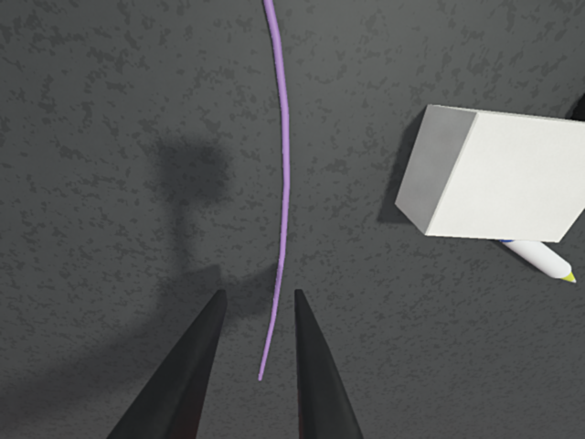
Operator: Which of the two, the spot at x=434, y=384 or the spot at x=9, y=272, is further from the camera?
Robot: The spot at x=434, y=384.
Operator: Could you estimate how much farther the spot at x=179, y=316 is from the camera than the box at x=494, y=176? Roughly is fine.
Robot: 94 mm.
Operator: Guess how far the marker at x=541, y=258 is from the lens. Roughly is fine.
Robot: 182 mm.
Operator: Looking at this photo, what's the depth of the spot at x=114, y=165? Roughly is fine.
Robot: 147 mm.
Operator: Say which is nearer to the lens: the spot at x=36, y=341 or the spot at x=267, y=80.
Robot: The spot at x=267, y=80.
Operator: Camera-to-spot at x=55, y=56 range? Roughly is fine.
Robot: 120 mm.
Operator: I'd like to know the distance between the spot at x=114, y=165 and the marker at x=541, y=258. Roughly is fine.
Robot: 299 mm.
